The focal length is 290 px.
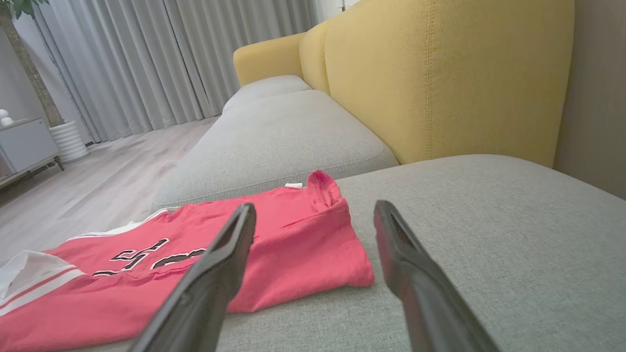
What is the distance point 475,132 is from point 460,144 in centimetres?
3.3

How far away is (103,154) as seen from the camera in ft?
9.21

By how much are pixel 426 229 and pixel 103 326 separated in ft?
0.96

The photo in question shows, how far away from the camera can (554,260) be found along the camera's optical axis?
227 mm

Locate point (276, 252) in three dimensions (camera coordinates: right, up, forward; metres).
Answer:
(-0.033, -0.068, 0.256)

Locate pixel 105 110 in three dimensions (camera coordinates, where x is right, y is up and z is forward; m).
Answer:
(-2.426, 0.760, 3.385)

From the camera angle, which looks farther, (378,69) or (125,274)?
(378,69)

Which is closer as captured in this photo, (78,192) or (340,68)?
(340,68)

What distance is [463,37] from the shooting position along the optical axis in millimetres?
488

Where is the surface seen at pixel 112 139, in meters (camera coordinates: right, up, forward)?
(-2.421, 0.441, 3.495)

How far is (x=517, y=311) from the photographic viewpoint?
19.3cm

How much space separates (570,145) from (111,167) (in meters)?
2.69

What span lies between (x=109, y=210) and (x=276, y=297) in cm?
161.7

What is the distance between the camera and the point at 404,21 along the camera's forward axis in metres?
0.55

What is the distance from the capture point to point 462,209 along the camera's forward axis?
309mm

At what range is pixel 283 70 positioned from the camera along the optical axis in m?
2.65

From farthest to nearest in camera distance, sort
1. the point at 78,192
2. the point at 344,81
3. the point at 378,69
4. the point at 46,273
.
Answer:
the point at 78,192
the point at 344,81
the point at 378,69
the point at 46,273

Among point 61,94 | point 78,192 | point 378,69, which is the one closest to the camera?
point 378,69

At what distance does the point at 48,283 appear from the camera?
26.4 cm

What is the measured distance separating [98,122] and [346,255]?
4.14m

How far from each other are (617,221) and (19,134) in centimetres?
319.3

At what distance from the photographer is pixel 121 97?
335.2 cm

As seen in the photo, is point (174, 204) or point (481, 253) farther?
point (174, 204)
